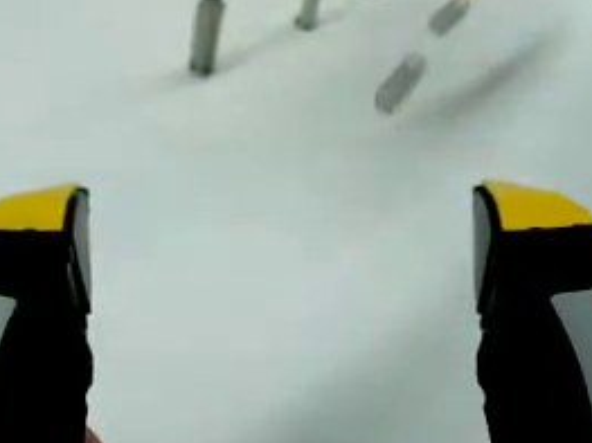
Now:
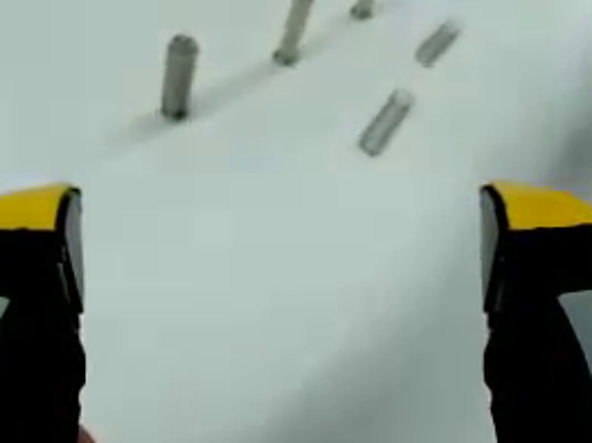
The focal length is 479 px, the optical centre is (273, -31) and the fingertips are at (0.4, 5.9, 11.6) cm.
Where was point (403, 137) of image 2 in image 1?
[419, 100]
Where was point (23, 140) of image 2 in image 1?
[54, 97]
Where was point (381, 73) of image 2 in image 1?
[396, 39]
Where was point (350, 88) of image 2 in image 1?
[367, 53]
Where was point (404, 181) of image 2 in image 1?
[421, 148]
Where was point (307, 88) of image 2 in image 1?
[326, 52]
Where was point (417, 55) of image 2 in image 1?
[431, 23]
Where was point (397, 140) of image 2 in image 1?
[413, 102]
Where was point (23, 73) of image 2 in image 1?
[56, 35]
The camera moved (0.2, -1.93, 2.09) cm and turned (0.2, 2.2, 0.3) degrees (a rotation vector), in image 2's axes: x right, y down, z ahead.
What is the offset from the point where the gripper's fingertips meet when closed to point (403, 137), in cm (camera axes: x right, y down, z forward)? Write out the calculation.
Same point in image 1: (419, 100)
Lens distortion: too large to triangulate
Depth by eye ≈ 28.1 cm
Right of the camera ≈ 8.2 cm
Down from the camera ≈ 10.6 cm
From the fingertips = (right, down, depth) − fingertips = (8.2, 10.6, 28.1) − (0.4, 5.9, 11.6) = (7.8, 4.7, 16.5) cm
Would the fingertips close on that exact spot? no
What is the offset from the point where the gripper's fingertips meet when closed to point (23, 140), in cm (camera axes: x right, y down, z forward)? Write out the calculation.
Same point in image 1: (54, 97)
Lens distortion: too large to triangulate
Depth by eye ≈ 21.8 cm
Right of the camera ≈ -13.3 cm
Down from the camera ≈ 9.1 cm
From the fingertips = (right, down, depth) − fingertips = (-13.3, 9.1, 21.8) − (0.4, 5.9, 11.6) = (-13.7, 3.2, 10.2) cm
Would the fingertips close on that exact spot? no
